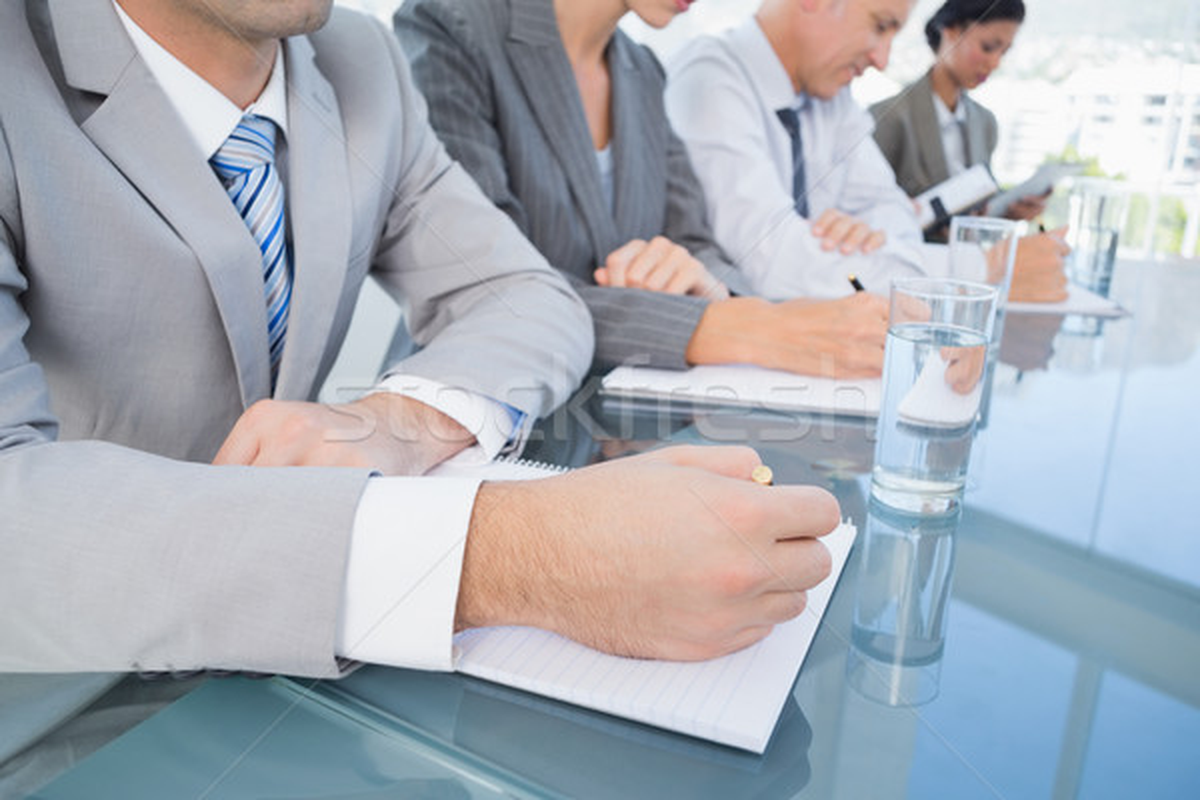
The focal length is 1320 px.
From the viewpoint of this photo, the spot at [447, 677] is fifty-three centimetres away.
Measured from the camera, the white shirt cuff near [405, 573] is fifty-three centimetres away.
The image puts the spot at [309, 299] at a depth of eighty-two centimetres.
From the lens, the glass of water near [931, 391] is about sixty-nine centimetres away.
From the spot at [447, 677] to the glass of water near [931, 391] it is thirty-one centimetres.
